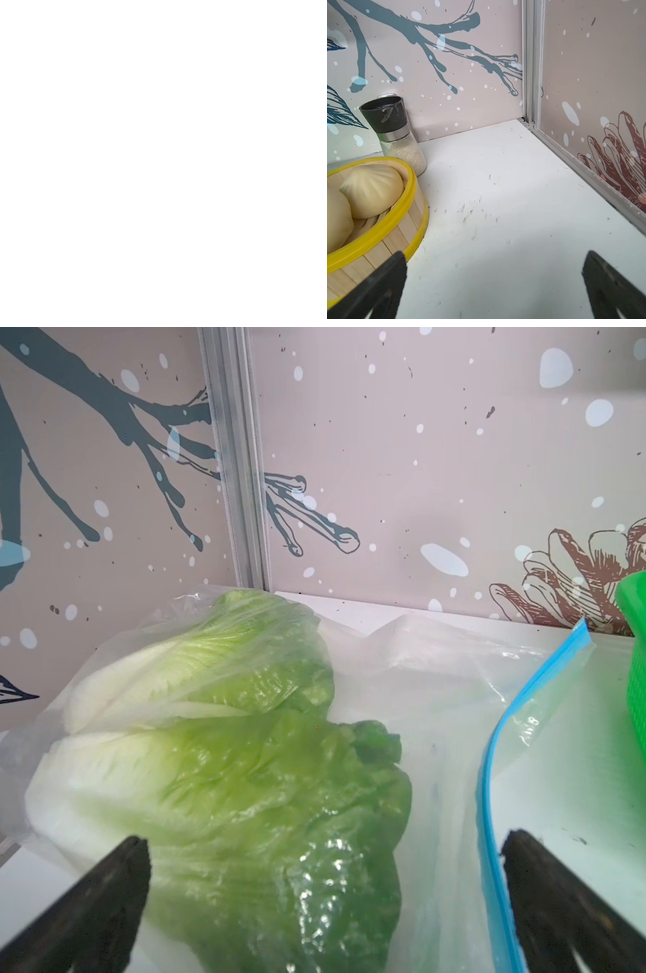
How far are the tips of the gripper jaws from the yellow-rimmed bamboo steamer @ [408, 242] in centimetres? Number only. 16
How far are the tips of the gripper jaws from the salt grinder @ [395, 132] in centimetres? Number only. 26
